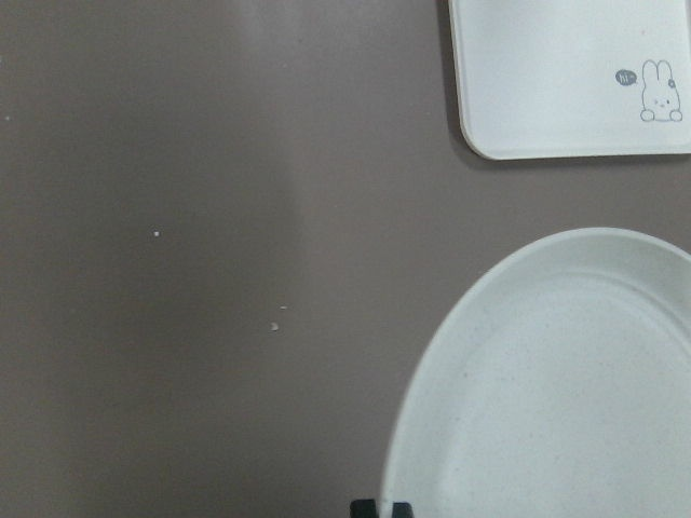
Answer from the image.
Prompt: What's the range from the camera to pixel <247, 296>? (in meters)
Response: about 0.372 m

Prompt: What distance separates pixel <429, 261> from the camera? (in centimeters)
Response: about 41.9 cm

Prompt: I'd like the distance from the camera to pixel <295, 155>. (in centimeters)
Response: about 38.7 cm

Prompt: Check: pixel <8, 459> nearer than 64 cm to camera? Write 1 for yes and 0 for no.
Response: 1

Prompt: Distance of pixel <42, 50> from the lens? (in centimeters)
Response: about 33.5 cm

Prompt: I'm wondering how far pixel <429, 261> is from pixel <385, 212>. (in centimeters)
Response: about 5.6 cm

